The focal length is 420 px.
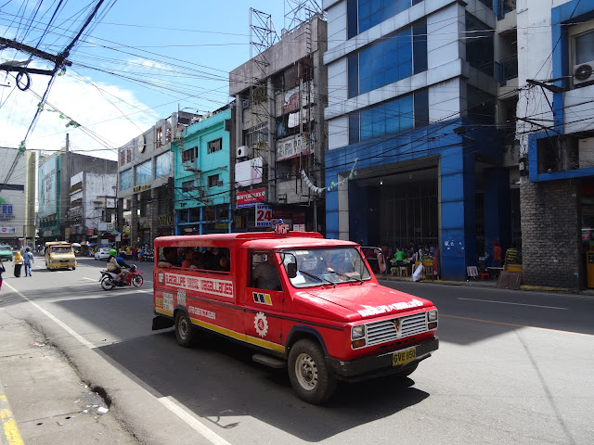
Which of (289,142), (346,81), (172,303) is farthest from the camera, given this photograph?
(289,142)

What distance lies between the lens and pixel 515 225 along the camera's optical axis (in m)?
22.8

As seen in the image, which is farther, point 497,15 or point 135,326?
point 497,15

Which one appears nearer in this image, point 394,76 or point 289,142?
point 394,76

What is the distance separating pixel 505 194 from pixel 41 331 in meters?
21.0

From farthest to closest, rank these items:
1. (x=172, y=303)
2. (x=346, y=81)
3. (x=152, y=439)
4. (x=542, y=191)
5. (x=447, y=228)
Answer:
(x=346, y=81)
(x=447, y=228)
(x=542, y=191)
(x=172, y=303)
(x=152, y=439)

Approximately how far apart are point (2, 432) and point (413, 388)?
4.47 metres

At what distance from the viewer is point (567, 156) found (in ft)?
50.3

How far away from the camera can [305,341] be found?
4793 millimetres

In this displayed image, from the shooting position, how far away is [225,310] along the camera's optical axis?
248 inches

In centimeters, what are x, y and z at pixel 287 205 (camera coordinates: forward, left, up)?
(2922, 68, 120)

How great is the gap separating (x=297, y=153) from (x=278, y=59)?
283 inches

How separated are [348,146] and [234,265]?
18.7 meters

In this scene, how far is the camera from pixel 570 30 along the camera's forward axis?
15453 mm

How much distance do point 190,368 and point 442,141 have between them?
54.3 ft

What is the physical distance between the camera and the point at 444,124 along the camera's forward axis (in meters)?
19.1

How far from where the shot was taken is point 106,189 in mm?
72312

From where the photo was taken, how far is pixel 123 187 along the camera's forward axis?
52312 mm

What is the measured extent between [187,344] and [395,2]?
2085 centimetres

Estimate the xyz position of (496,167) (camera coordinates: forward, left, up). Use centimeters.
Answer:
(2142, -1018, 282)

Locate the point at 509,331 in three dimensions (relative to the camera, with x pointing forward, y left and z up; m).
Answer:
(8.02, -4.06, -2.09)

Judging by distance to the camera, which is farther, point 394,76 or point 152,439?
point 394,76

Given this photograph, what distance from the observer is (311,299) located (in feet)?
16.0
